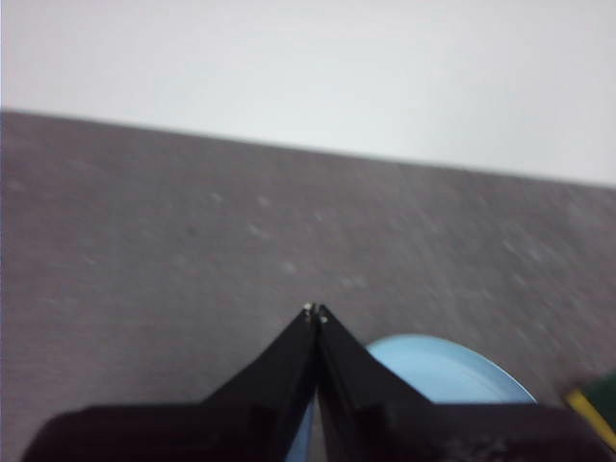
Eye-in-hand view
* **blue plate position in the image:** [442, 371]
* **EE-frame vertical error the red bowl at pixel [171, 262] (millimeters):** Not in this picture
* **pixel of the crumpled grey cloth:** No crumpled grey cloth in view
